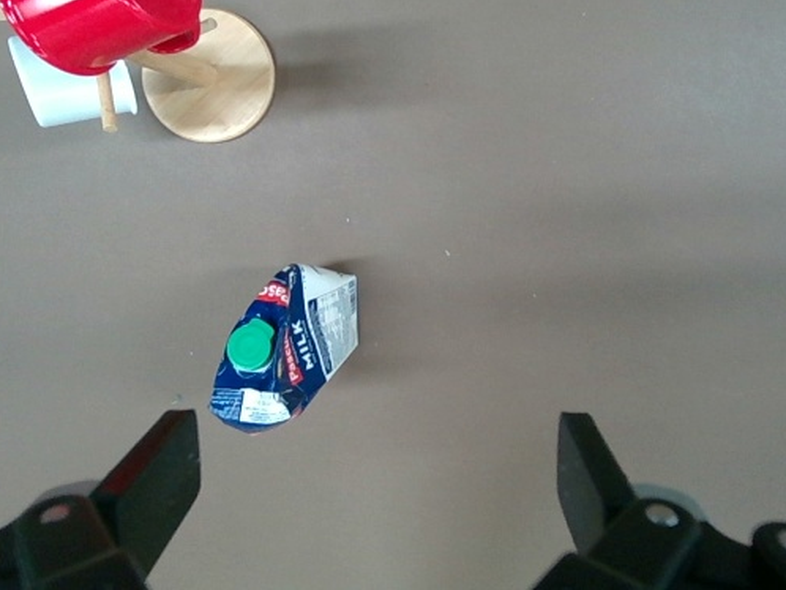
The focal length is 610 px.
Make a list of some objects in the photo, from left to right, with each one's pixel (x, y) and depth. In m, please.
white mug: [56, 97], 0.415 m
blue milk carton: [295, 335], 0.443 m

